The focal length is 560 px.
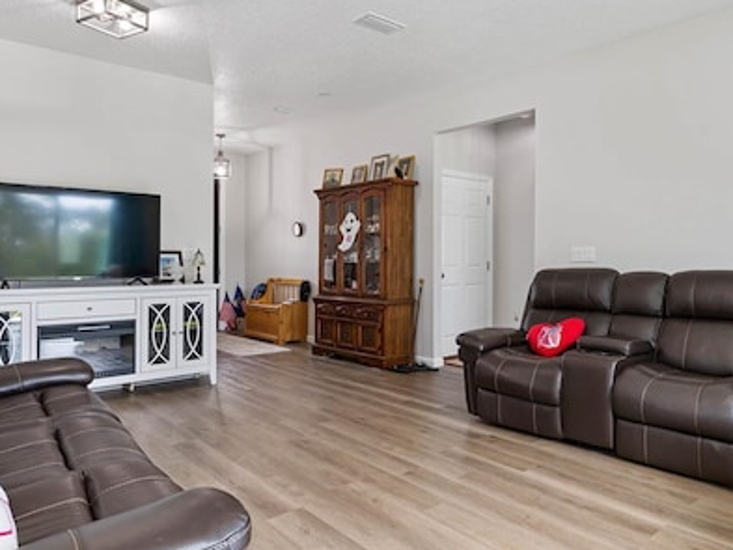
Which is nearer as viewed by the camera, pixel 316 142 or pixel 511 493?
pixel 511 493

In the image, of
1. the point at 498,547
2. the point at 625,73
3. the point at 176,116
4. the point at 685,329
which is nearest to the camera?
the point at 498,547

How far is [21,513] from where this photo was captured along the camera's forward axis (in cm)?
146

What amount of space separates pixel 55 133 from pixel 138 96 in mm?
768

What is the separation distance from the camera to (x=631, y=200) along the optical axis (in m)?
3.98

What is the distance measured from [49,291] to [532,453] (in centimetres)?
351

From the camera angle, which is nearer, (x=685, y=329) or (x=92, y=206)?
(x=685, y=329)

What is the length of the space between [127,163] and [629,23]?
4.16 metres

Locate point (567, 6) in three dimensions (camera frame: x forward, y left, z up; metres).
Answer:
(3.49, -1.31, 1.75)

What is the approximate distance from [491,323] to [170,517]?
218 inches

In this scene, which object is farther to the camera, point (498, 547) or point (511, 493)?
point (511, 493)

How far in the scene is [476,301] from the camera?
6.09 m

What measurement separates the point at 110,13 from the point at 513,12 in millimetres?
2558

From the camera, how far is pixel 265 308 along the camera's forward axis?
7.36 meters

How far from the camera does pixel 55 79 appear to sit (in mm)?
4565

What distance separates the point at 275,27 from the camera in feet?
12.9

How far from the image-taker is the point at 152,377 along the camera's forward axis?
468 cm

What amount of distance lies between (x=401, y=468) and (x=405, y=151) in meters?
3.76

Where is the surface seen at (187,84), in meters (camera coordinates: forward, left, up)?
(5.22, 1.66, 1.79)

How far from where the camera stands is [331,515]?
2.40 meters

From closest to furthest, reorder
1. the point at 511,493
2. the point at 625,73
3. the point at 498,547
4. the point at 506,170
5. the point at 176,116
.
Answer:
the point at 498,547 < the point at 511,493 < the point at 625,73 < the point at 176,116 < the point at 506,170

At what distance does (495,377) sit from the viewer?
352cm

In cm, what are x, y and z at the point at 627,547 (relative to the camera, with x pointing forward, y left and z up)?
(210, -99, -103)
